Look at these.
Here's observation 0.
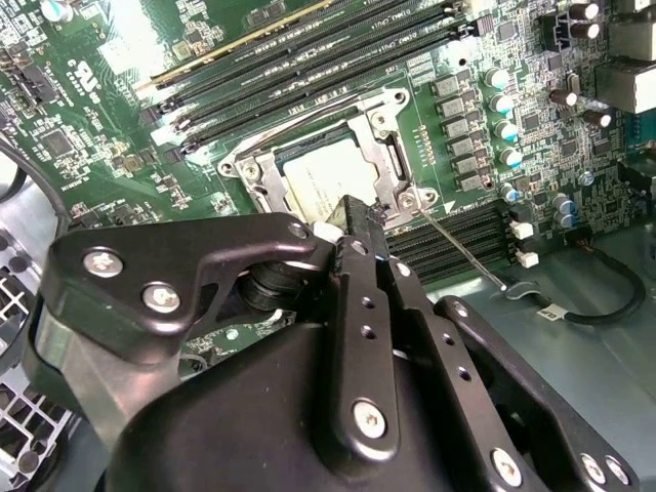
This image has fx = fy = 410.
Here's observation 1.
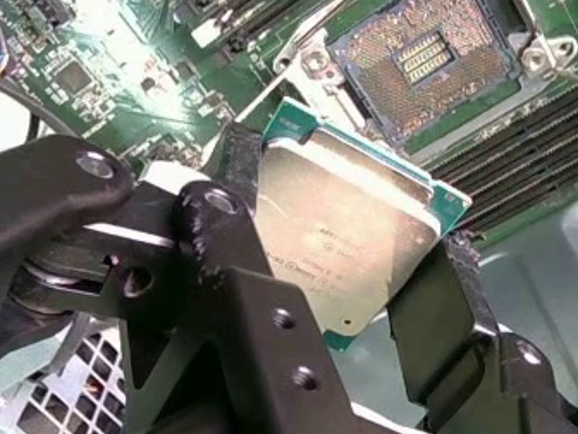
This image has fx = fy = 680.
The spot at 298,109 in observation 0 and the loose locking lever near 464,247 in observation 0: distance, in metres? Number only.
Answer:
0.120
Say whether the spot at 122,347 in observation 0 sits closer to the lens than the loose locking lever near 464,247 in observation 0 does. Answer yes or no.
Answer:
yes
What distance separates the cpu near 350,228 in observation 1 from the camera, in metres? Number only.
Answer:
0.146
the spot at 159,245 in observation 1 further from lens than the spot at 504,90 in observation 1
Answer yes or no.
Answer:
no
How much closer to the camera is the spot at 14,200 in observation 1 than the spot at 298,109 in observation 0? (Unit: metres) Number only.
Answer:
0.105
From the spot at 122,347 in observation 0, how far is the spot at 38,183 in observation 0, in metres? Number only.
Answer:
0.185
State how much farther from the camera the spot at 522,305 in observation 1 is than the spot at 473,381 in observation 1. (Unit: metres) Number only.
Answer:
0.152
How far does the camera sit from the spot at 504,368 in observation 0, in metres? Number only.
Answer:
0.100
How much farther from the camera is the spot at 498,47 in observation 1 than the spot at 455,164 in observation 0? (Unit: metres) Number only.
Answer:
0.056
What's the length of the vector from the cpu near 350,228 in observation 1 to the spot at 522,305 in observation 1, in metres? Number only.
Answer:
0.148
